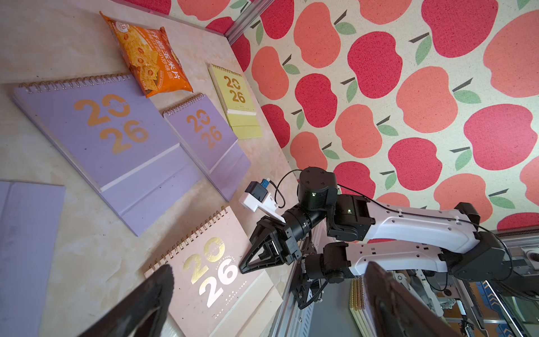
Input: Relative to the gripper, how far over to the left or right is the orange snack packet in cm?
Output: left: 20.8 cm
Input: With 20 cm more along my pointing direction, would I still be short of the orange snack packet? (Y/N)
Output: Y
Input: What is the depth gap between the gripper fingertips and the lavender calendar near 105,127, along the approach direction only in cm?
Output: approx. 21.5 cm
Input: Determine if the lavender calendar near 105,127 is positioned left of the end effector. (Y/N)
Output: Y
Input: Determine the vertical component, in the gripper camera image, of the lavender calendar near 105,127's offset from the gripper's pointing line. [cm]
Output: up: 0.8 cm
